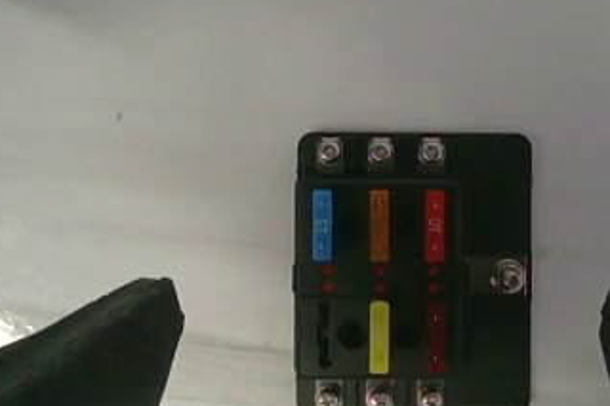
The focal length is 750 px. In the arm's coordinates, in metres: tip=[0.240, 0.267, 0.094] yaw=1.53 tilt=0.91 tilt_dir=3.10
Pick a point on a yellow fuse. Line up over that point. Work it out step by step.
Yellow fuse: at (380, 309)
Where the gripper would land: (383, 280)
Gap right in the picture ≈ -0.001 m
Gap up in the picture ≈ -0.008 m
Picture right, in the arm's axes = (cos(yaw), sin(yaw)) = (cos(1.53), sin(1.53)) = (0.041, 0.999)
Picture up, in the arm's axes = (-sin(yaw), cos(yaw)) = (-0.999, 0.041)
Move = gap right × picture right + gap up × picture up = -0.001 × (0.041, 0.999) + (-0.008) × (-0.999, 0.041) = (0.008, -0.001) m
Target = tip + move = (0.240, 0.267) + (0.008, -0.001) = (0.248, 0.266) m
Distance to move = √(0.008² + (-0.001)²) = 0.008 m
Already lined up (within 0.02 m)? 0.008 < 0.02, so yes
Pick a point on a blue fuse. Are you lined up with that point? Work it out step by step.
Blue fuse: at (325, 204)
Where the gripper would land: (383, 280)
Gap right in the picture ≈ -0.015 m
Gap up in the picture ≈ 0.020 m
Picture right, in the arm's axes = (cos(yaw), sin(yaw)) = (cos(1.53), sin(1.53)) = (0.041, 0.999)
Picture up, in the arm's axes = (-sin(yaw), cos(yaw)) = (-0.999, 0.041)
Move = gap right × picture right + gap up × picture up = -0.015 × (0.041, 0.999) + 0.020 × (-0.999, 0.041) = (-0.021, -0.014) m
Target = tip + move = (0.240, 0.267) + (-0.021, -0.014) = (0.219, 0.253) m
Distance to move = √((-0.021)² + (-0.014)²) = 0.025 m
Lined up (within 0.02 m)? 0.025 ≥ 0.02, so no
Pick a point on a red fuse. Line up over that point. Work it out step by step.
Red fuse: at (433, 199)
Where the gripper would land: (383, 280)
Gap right in the picture ≈ 0.013 m
Gap up in the picture ≈ 0.022 m
Picture right, in the arm's axes = (cos(yaw), sin(yaw)) = (cos(1.53), sin(1.53)) = (0.041, 0.999)
Picture up, in the arm's axes = (-sin(yaw), cos(yaw)) = (-0.999, 0.041)
Move = gap right × picture right + gap up × picture up = 0.013 × (0.041, 0.999) + 0.022 × (-0.999, 0.041) = (-0.021, 0.014) m
Target = tip + move = (0.240, 0.267) + (-0.021, 0.014) = (0.219, 0.281) m
Distance to move = √((-0.021)² + 0.014²) = 0.025 m
Already lined up (within 0.02 m)? 0.025 ≥ 0.02, so no
